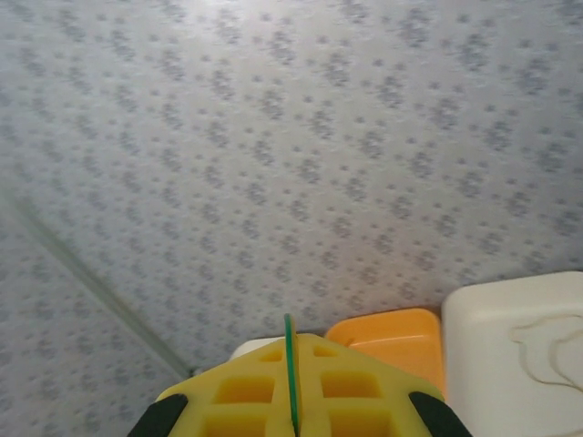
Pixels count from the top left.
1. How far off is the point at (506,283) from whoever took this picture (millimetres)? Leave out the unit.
653
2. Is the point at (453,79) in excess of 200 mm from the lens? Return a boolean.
true
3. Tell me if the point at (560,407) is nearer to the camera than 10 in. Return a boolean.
false
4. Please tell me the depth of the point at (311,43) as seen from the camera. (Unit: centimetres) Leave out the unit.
50.9
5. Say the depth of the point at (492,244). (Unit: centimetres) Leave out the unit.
63.1
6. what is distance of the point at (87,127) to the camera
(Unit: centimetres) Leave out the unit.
66.9
